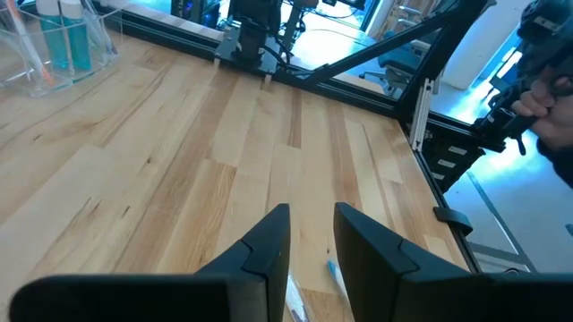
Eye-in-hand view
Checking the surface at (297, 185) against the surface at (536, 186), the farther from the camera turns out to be the surface at (536, 186).
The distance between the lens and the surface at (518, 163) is 2.89 m.
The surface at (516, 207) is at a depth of 2.22 m.
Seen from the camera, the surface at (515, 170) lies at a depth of 2.74 m.
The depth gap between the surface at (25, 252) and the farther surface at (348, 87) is 0.43 m.
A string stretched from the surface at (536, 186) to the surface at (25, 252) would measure 3.43 m.
